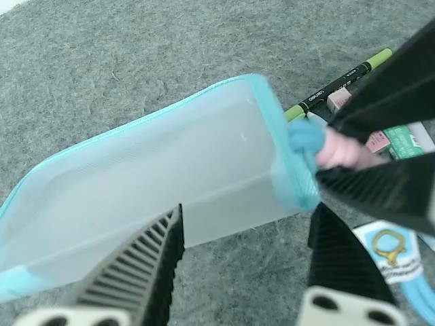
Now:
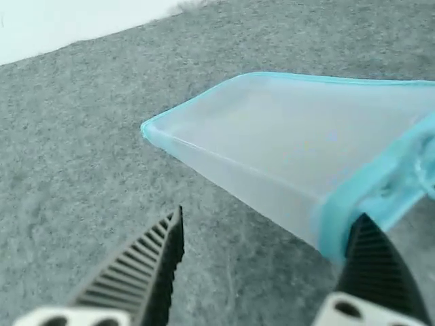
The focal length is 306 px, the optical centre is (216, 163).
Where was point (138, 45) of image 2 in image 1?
[6, 39]
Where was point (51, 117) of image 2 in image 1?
out of view
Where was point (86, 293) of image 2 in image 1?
on the gripper
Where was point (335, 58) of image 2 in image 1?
[209, 15]
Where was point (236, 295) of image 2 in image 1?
hidden
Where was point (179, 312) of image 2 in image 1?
hidden
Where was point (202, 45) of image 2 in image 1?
[75, 25]
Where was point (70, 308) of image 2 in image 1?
on the gripper
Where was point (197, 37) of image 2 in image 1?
[68, 17]
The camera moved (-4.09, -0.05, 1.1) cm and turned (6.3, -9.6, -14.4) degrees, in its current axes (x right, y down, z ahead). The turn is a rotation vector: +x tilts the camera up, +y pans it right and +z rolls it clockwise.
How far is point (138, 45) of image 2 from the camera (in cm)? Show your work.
Match in image 1: (6, 39)
Lens distortion: small
With the camera's turn undone = (6, 39) rotated by (-6.3, 9.6, 14.4) degrees = (108, 49)
Disparity in x = 108 - 138 = -30 px
Pixels from centre = 108 - 216 = -108 px
Depth = (focal length × move right - pixels from centre × move ahead) / disparity = (306 × (-4.09) - (-108) × 1.1) / (-30) = (-1251.54 - (-118.8)) / (-30) = -1132.74 / (-30) = 37.8 cm
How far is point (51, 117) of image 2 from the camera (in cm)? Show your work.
Match in image 1: out of view, so can't triangulate
Depth by eye ≈ 32.6 cm
